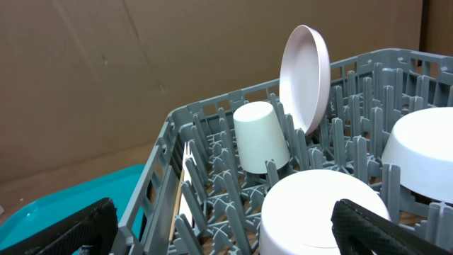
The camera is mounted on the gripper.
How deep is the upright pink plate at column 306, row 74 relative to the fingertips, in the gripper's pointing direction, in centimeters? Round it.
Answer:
I'd say 32 cm.
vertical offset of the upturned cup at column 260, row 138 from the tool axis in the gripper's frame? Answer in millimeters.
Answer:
Go 69 mm down.
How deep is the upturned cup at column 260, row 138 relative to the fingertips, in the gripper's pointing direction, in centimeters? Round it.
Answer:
I'd say 20 cm.
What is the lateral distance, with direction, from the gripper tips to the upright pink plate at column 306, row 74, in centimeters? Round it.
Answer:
It's 14 cm right.
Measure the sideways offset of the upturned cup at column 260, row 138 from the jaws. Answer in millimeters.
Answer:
Approximately 47 mm right.
